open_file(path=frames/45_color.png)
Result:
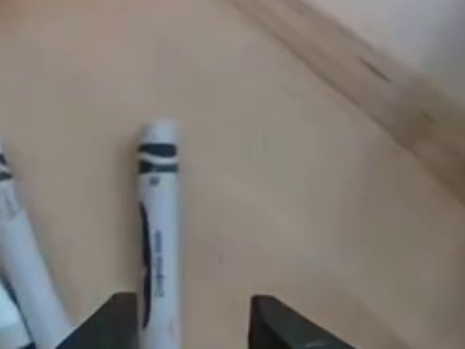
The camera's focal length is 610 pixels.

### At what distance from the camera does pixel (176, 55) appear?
14.4 centimeters

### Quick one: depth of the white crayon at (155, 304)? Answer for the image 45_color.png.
12.9 centimeters

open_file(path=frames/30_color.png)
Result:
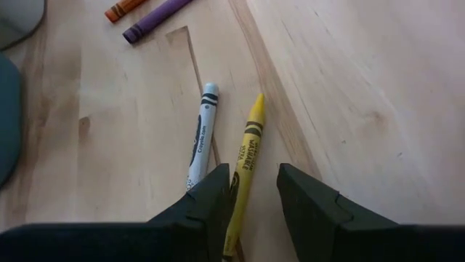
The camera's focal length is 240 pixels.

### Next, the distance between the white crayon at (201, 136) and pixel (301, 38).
8.1 centimeters

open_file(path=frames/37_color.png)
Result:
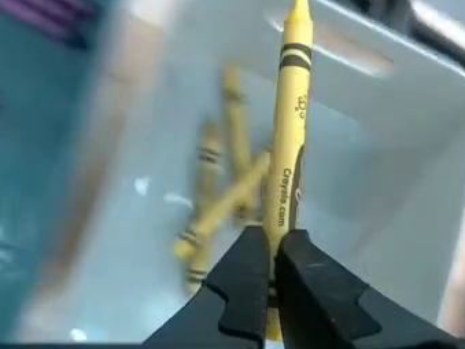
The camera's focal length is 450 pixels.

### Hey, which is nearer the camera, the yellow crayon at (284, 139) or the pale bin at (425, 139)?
The yellow crayon

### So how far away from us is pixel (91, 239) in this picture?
21.5 centimeters

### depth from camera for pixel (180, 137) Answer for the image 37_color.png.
22.9 centimeters

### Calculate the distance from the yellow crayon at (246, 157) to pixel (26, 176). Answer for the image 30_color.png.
14.4 centimeters

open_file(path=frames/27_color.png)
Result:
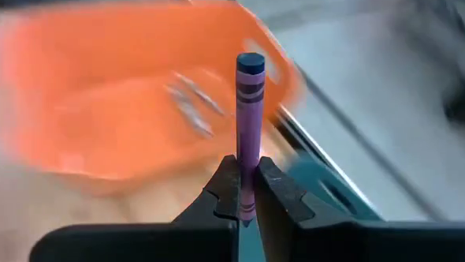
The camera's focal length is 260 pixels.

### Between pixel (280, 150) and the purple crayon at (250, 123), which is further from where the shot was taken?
Pixel (280, 150)

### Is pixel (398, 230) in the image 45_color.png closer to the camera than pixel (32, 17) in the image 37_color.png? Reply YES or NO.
YES

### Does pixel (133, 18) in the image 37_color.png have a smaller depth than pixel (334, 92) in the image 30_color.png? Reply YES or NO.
NO

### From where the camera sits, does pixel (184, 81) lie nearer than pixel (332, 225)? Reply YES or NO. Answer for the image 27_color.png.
NO

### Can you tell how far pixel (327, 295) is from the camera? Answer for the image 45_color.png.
14.1 centimeters

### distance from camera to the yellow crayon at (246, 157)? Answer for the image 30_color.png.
11.1 centimeters

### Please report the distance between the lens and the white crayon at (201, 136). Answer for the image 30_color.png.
12.1 centimeters

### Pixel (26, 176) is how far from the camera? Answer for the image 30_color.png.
14.9 centimeters

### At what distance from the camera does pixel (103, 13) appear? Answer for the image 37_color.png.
22.2 centimeters

